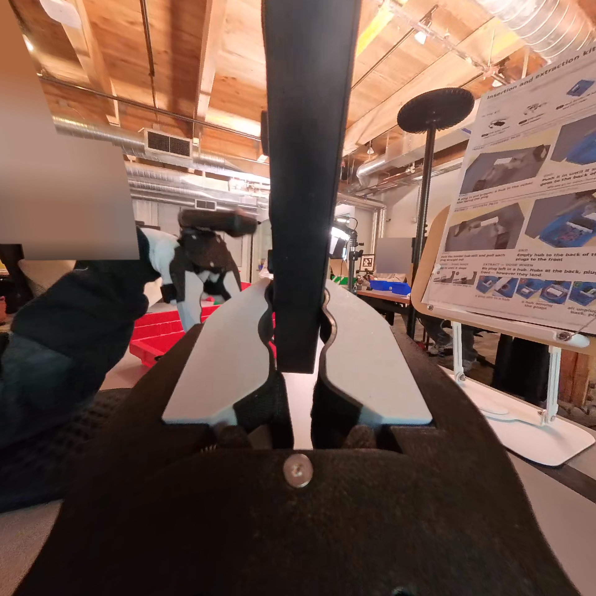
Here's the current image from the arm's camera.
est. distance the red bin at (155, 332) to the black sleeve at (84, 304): 266 mm
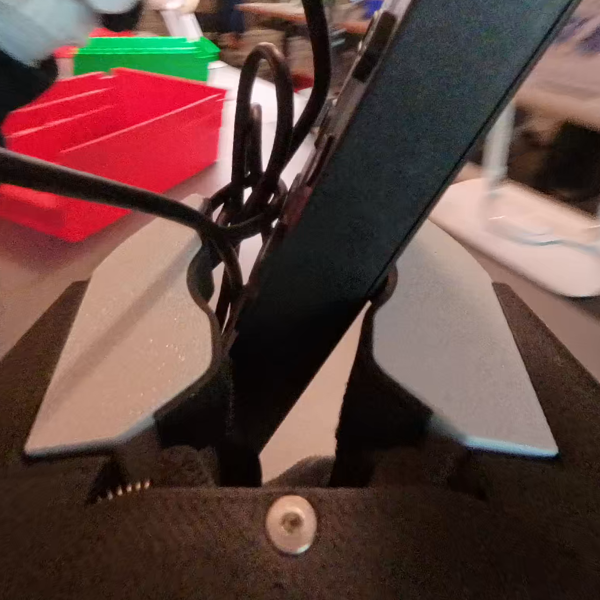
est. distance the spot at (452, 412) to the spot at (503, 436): 7 mm
